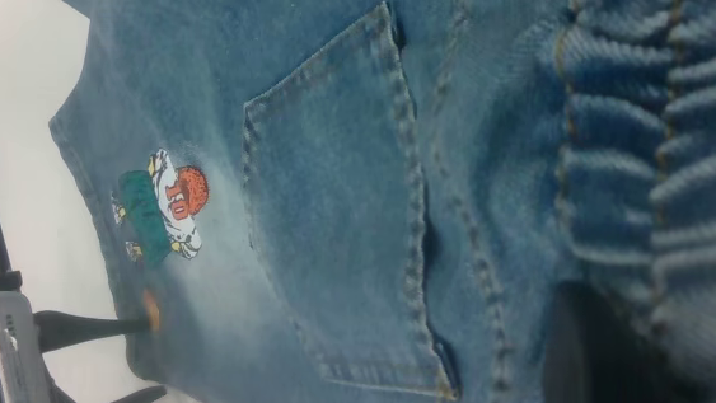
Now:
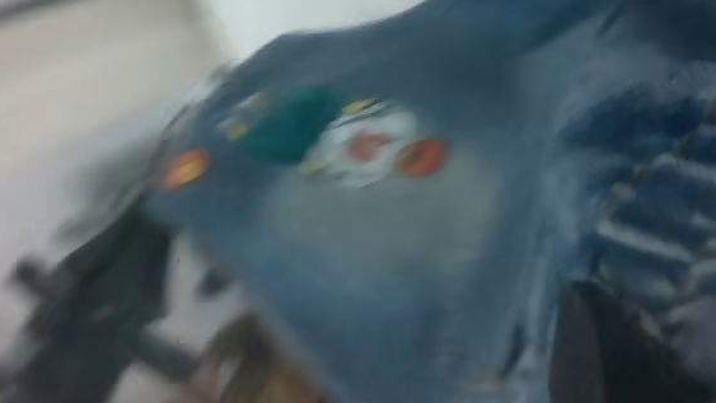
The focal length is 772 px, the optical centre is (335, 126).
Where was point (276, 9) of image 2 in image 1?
[6, 27]
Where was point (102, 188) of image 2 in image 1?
out of view
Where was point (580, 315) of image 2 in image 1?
on the gripper
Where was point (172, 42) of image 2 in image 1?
out of view
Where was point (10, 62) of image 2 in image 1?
out of view
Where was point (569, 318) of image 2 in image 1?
on the gripper
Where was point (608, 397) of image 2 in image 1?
on the gripper
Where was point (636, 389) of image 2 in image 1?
on the gripper
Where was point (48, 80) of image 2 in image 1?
out of view
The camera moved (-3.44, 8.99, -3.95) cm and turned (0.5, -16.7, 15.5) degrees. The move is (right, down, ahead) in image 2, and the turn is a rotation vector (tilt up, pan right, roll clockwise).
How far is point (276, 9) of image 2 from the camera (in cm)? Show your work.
In image 1: (6, 27)
Lens distortion: small
With the camera's turn undone = (6, 27) rotated by (-0.5, 16.7, -15.5) degrees = (234, 97)
Parallax in y = 97 - 9 = 88 px
Pixels from centre = 97 - 126 = -29 px
Depth = (focal length * move down - pixels from centre * move ahead) / parallax = (772 * 8.99 - (-29) * (-3.95)) / 88 = (6940.28 - 114.55) / 88 = 6825.73 / 88 = 77.6 cm
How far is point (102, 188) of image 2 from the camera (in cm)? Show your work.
In image 1: out of view, so can't triangulate
Depth by eye ≈ 247.8 cm
